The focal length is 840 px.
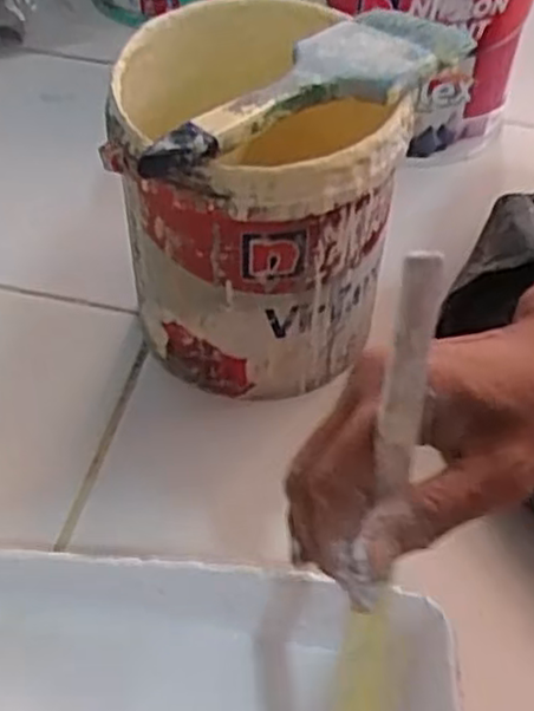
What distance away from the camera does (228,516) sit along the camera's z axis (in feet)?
1.652

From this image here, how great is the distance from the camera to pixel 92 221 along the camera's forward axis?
0.672 meters

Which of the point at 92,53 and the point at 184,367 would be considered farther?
the point at 92,53

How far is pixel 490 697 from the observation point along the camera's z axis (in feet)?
1.436

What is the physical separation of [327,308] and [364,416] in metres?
0.253

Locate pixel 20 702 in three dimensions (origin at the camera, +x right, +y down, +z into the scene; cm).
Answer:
(-11.9, 16.7, 40.2)

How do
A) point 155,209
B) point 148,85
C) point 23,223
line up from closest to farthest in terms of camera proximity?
point 155,209 → point 148,85 → point 23,223

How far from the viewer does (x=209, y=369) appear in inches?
21.63

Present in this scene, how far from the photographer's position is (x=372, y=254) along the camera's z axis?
521 millimetres

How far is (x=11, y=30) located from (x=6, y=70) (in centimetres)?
4.9

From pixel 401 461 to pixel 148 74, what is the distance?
0.340m

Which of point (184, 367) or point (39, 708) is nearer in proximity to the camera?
point (39, 708)

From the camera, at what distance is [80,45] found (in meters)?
0.853

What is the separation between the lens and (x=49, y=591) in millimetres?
427

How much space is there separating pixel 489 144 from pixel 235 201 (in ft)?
1.331

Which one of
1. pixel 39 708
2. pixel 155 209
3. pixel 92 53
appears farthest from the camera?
pixel 92 53

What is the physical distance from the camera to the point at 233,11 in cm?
52.5

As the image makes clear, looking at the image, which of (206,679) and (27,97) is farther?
(27,97)

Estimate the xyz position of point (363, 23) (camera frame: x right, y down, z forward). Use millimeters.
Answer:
(55, -192, 488)

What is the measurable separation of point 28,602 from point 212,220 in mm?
220

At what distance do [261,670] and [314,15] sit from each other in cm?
39.3

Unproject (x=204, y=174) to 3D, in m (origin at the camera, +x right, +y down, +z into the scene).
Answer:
(-0.031, -0.091, 0.422)

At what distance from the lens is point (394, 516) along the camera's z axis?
10.39 inches
